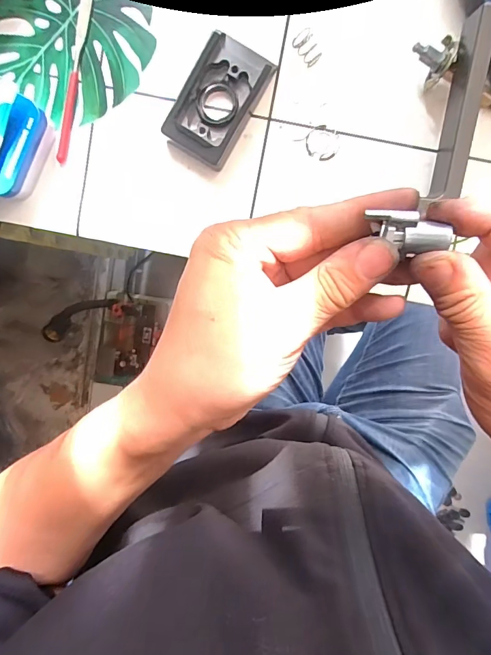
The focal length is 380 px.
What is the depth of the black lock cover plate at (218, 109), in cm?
25.4
